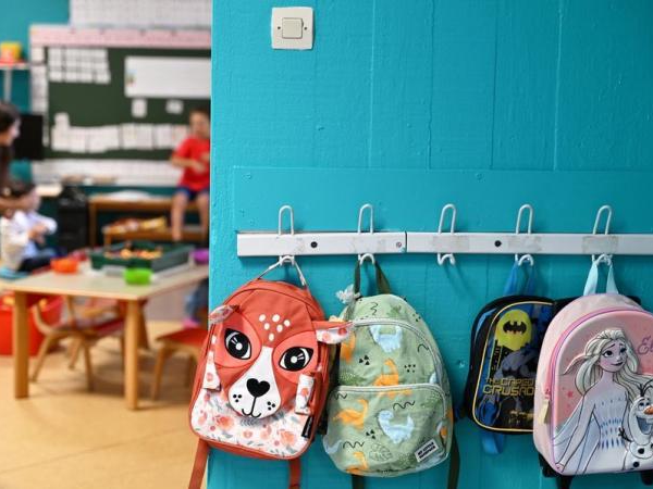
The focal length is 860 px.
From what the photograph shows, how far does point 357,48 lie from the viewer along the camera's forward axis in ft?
6.26

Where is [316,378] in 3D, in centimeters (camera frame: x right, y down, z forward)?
(-2, 28, 179)

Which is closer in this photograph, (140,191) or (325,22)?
(325,22)

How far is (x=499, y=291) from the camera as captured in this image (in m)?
2.00

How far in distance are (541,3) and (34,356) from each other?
11.1 ft

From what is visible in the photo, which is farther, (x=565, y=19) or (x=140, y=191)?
(x=140, y=191)

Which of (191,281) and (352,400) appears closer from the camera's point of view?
(352,400)

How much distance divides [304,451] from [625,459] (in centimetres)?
70

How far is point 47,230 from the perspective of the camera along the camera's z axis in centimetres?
612

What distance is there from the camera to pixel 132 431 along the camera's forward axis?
3400 mm

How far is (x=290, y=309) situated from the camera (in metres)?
1.83

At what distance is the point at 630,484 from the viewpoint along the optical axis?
208 cm

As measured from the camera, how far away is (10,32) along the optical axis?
25.4ft

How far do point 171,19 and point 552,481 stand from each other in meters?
6.39

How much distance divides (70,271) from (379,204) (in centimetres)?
254

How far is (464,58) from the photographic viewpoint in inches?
76.0

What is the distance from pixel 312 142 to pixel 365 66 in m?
0.21

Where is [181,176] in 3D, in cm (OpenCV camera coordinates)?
(-126, -59, 741)

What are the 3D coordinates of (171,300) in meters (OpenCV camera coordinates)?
(-1.09, 0.39, 6.00)

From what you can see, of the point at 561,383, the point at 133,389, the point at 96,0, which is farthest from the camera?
the point at 96,0

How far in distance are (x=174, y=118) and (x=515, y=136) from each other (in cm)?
600

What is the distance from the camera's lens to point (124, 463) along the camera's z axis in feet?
10.0

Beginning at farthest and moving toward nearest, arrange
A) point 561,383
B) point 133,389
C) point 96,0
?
point 96,0 > point 133,389 > point 561,383
